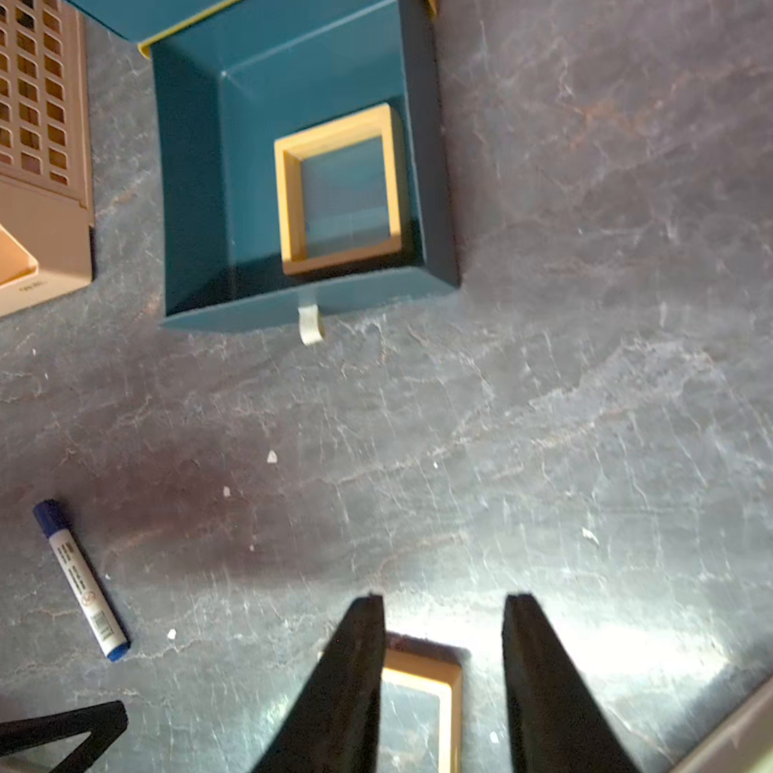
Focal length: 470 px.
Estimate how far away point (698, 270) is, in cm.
25.3
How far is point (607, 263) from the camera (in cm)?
27.0
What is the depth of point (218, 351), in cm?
36.7
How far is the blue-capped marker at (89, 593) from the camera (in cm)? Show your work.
True span ≈ 14.3 cm
Edge pixels: (43, 501), (121, 657)
Span in pixels = √((121 - 43)² + (657 - 501)²) = 174 px
Depth = focal length · true span / span in pixels = 470 · 14.3 / 174 = 38.6 cm
